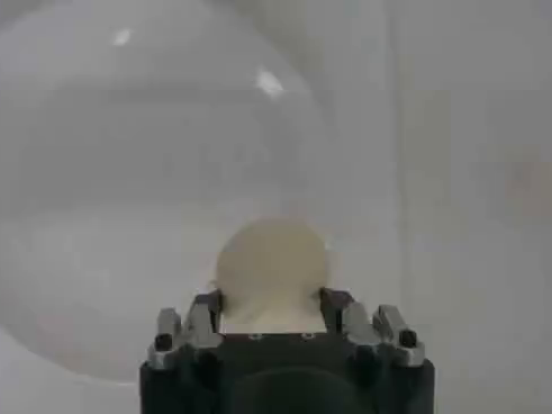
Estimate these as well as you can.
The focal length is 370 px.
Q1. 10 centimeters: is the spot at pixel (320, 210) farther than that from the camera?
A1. Yep

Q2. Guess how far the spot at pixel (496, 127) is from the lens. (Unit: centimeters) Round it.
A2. Somewhere near 46 centimeters.

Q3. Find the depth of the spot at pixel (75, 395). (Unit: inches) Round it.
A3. Around 11 inches.

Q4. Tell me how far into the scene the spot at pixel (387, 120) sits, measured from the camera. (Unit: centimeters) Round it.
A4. I'd estimate 40 centimeters.

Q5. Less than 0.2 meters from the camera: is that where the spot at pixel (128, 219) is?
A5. Nope

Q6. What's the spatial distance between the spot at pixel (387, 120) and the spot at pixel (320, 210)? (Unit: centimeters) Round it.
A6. Straight line: 13 centimeters.

